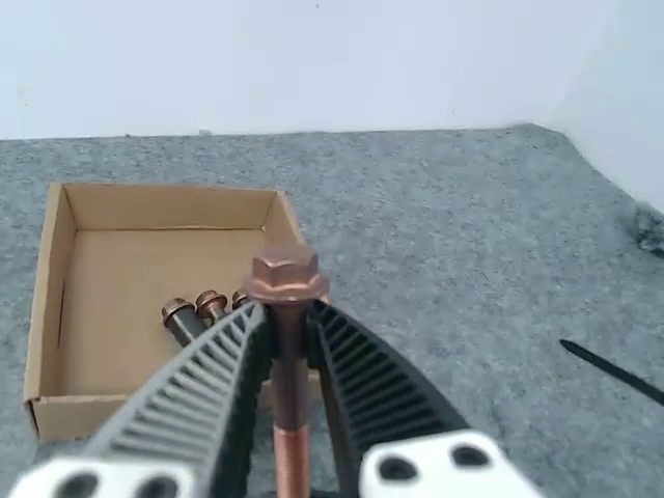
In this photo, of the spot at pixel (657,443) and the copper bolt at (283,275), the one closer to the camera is the copper bolt at (283,275).
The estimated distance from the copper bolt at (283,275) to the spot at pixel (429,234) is 34.0 centimetres.
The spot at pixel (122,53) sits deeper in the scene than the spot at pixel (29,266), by 8.8 centimetres.
